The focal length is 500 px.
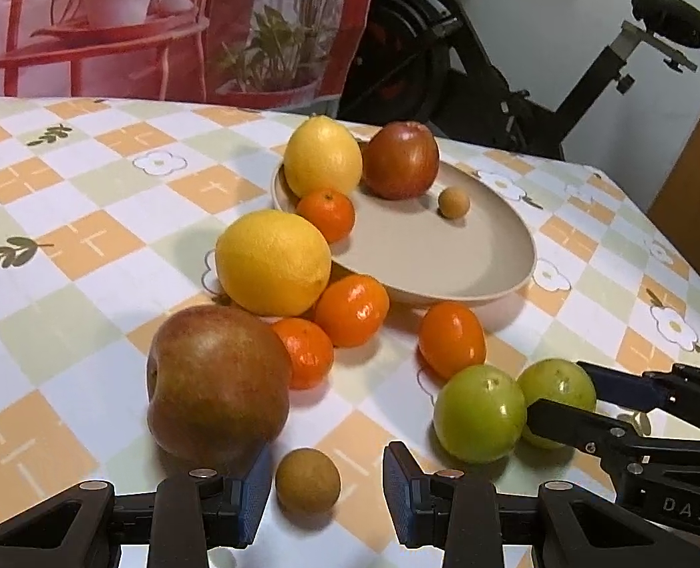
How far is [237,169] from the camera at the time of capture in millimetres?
389

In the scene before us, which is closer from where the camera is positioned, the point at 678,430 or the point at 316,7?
the point at 678,430

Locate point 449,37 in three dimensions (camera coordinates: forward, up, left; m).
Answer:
(1.223, 0.673, -0.273)

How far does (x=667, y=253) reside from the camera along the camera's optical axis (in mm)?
497

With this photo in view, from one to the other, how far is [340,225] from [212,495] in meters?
0.24

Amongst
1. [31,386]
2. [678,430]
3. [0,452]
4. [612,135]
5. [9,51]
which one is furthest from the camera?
[612,135]

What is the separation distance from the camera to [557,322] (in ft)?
1.11

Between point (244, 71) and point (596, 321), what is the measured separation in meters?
0.97

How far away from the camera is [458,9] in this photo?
3.847ft

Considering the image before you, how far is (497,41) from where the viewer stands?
4.582ft

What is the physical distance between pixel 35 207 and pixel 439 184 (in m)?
0.32

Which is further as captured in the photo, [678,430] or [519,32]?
[519,32]

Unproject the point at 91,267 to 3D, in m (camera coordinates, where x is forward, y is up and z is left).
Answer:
(0.270, 0.013, 0.153)

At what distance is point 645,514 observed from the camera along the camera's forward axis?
153 millimetres

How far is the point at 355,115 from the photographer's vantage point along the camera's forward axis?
1.49m

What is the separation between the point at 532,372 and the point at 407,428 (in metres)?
0.07

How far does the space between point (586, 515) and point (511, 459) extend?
0.17 meters

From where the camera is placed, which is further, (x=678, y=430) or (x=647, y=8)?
(x=647, y=8)

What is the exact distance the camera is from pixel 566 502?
0.09m

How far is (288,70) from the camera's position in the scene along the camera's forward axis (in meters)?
1.17

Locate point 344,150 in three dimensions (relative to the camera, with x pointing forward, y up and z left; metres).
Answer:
(0.340, 0.093, 0.003)

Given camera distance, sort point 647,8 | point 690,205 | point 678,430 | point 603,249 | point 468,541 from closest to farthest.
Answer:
point 468,541
point 678,430
point 603,249
point 690,205
point 647,8

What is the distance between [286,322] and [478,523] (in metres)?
0.17
